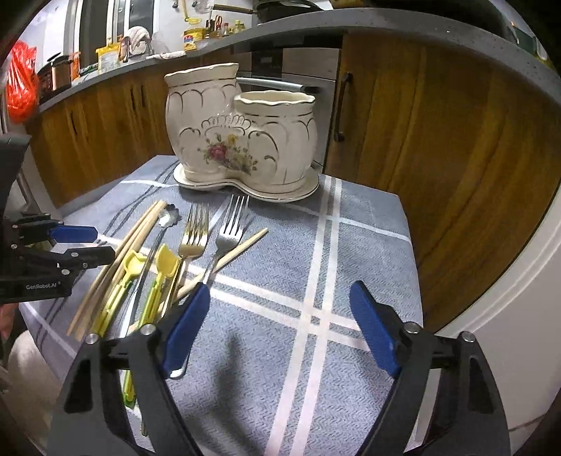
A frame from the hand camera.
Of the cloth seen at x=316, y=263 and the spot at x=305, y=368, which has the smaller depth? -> the spot at x=305, y=368
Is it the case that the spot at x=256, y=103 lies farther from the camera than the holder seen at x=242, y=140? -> no
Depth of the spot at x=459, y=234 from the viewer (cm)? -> 25.3 cm
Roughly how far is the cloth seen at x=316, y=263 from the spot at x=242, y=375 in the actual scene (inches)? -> 4.4 in
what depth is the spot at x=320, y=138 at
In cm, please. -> 46.3 cm
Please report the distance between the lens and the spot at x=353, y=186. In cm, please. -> 27.8 cm
